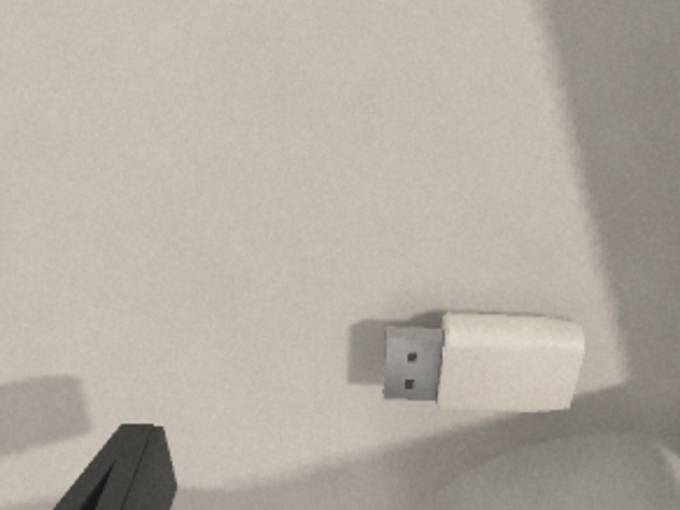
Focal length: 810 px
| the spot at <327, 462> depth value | 6 in. |
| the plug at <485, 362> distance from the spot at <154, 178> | 2 in. |
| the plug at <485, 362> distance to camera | 5 in. |
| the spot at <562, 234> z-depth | 5 in. |
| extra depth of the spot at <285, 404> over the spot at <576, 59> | 2 in. |
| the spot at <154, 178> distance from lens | 5 in. |
